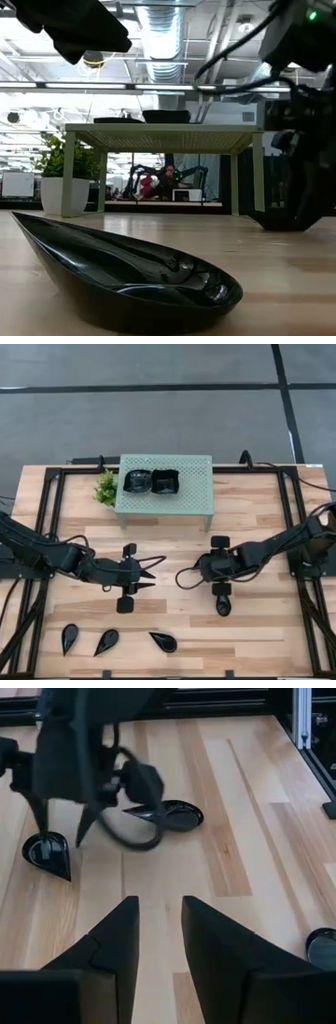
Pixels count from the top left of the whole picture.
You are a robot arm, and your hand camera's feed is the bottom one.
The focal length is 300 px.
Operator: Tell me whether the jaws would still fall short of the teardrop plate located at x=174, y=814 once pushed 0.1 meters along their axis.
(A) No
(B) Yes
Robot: B
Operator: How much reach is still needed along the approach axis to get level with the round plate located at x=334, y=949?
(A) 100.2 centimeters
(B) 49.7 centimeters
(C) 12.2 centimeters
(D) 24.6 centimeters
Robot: C
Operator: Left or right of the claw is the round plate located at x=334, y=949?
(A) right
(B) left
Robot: A
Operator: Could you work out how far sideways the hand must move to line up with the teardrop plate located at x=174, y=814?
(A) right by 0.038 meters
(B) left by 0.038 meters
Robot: A
